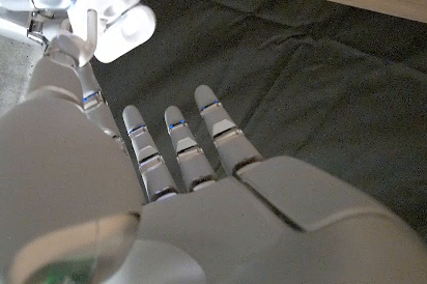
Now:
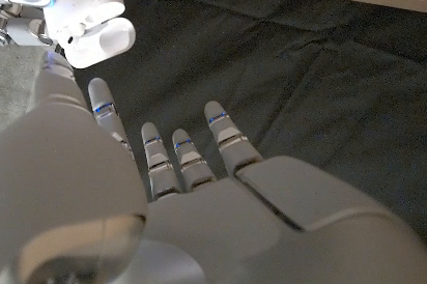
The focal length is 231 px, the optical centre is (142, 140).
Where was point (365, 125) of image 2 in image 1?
[334, 114]
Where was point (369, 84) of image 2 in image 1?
[339, 76]
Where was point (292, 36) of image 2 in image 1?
[275, 31]
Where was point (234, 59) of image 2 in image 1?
[223, 51]
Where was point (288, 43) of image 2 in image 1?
[271, 37]
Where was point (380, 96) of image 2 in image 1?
[348, 88]
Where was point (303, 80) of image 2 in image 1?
[283, 71]
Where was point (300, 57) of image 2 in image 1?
[281, 50]
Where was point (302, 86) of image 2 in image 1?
[282, 77]
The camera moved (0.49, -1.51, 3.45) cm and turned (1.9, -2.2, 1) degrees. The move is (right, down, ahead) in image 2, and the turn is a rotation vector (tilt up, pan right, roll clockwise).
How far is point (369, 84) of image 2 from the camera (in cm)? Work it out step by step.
Match in image 1: (339, 76)
Lens distortion: small, but non-square pixels can throw off triangulation
Depth by eye ≈ 36.9 cm
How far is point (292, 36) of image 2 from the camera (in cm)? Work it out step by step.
Match in image 1: (275, 31)
Lens distortion: small, but non-square pixels can throw off triangulation
Depth by eye ≈ 42.6 cm
